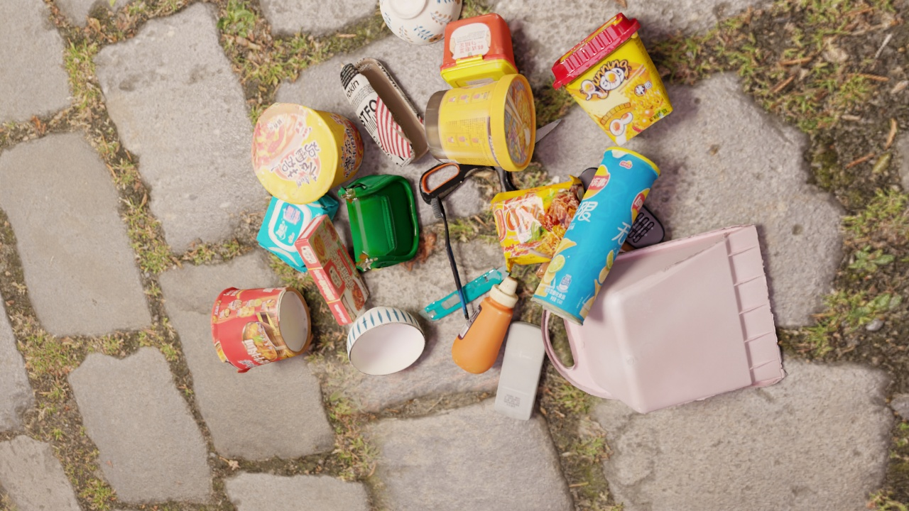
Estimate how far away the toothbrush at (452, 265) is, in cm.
94.1
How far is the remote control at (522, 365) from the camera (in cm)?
95.9
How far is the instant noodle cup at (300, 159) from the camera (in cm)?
93.7
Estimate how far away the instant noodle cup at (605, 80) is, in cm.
78.3
